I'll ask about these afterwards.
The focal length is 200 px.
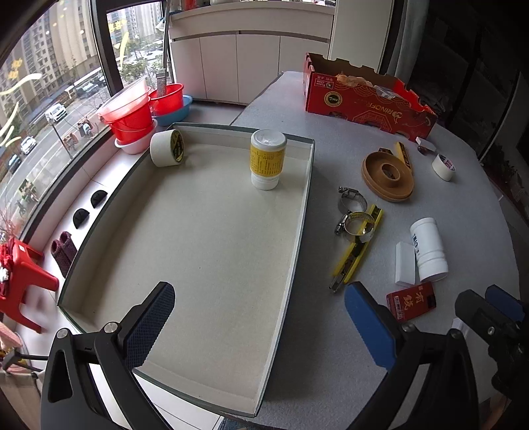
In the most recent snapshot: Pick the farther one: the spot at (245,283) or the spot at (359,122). The spot at (359,122)
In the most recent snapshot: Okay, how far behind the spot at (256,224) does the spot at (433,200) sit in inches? 1.4 inches
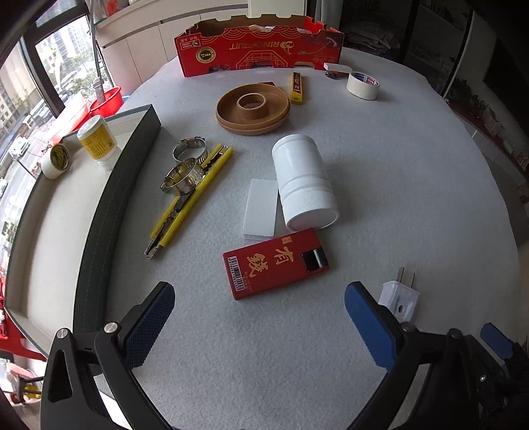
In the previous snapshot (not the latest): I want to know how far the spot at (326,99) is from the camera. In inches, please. 12.3 inches
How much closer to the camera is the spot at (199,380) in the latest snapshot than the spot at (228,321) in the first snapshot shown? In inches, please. 1.9 inches
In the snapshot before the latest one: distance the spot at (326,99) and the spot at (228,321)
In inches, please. 15.2 inches
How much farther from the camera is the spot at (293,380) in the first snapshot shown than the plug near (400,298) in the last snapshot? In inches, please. 0.8 inches
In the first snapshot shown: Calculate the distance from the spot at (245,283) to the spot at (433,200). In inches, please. 12.6 inches
